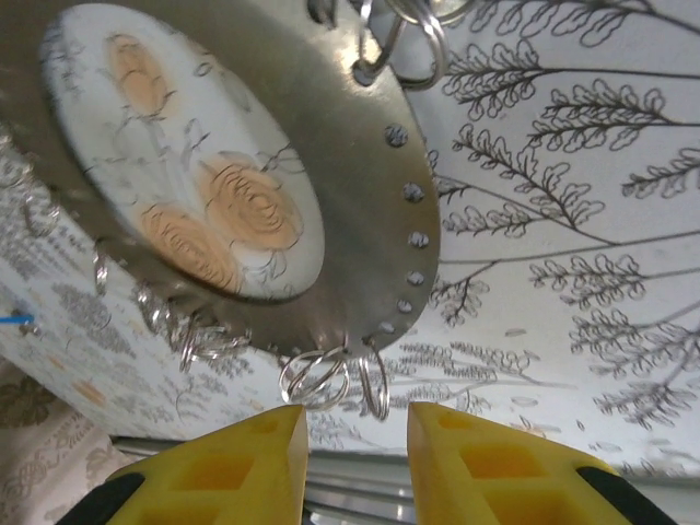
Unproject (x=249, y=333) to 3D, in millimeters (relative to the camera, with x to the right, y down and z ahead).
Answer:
(-37, 25, 153)

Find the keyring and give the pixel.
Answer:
(375,383)

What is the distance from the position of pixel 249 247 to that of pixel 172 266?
0.04m

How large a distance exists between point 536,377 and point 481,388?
0.057 ft

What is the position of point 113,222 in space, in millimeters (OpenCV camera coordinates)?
(-83, -14, 147)

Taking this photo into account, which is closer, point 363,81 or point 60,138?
point 363,81

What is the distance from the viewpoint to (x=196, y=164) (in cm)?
10.7

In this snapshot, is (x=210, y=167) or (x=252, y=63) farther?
(x=210, y=167)

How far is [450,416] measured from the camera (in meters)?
0.08

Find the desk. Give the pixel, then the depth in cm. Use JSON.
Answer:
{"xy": [569, 273], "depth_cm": 8.0}

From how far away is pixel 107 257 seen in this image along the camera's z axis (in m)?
0.17

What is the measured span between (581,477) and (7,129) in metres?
0.18

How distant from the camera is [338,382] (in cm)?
15.3

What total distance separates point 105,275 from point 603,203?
0.19 meters

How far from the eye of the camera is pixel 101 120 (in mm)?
113

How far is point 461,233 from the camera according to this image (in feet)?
0.28

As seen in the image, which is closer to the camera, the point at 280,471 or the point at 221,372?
the point at 280,471

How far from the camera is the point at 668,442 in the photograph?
0.320 feet

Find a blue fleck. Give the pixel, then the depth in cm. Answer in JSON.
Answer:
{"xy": [13, 321], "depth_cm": 28.6}

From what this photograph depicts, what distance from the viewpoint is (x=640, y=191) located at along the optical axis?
6.5 cm
